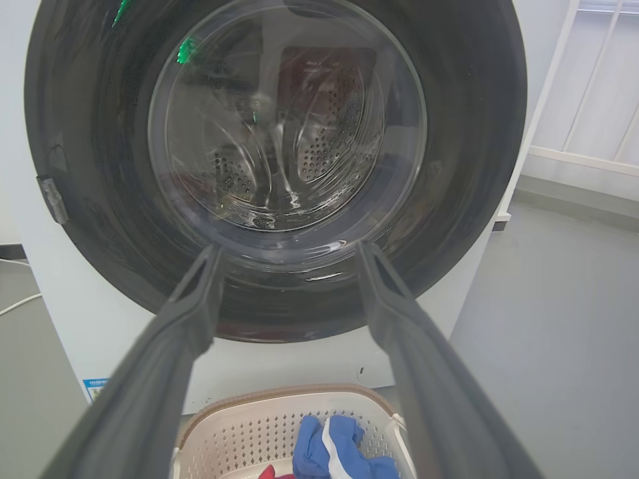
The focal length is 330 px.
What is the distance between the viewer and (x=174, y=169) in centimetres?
35.8

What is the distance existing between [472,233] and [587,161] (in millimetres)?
1594

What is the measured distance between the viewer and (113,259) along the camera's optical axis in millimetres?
339

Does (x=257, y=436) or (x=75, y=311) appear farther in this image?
(x=257, y=436)

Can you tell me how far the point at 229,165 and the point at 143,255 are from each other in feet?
0.469

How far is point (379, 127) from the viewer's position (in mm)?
395

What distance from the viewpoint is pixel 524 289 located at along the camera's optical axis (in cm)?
99.0

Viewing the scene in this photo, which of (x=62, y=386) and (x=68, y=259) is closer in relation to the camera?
(x=68, y=259)

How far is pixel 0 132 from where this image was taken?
282 mm

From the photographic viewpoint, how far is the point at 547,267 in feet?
3.599

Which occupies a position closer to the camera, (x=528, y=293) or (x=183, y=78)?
(x=183, y=78)

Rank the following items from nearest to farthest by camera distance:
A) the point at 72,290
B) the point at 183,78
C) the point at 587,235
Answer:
the point at 183,78 → the point at 72,290 → the point at 587,235

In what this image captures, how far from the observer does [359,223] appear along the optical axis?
0.451 metres

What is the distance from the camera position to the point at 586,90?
1418 mm

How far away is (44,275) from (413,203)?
450 mm

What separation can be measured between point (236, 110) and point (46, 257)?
0.275 m

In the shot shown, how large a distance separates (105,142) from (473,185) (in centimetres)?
39.1

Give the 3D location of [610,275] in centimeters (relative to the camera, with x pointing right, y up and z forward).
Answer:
(94.7, -11.9, 106.9)

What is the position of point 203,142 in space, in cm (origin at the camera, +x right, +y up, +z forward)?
(-13.3, 11.1, 36.5)

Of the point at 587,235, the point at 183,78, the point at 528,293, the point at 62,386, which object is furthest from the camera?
the point at 587,235

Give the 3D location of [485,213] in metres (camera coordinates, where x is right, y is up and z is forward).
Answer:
(0.197, 0.031, 0.394)

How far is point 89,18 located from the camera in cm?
24.0

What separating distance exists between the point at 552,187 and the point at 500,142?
1594 millimetres
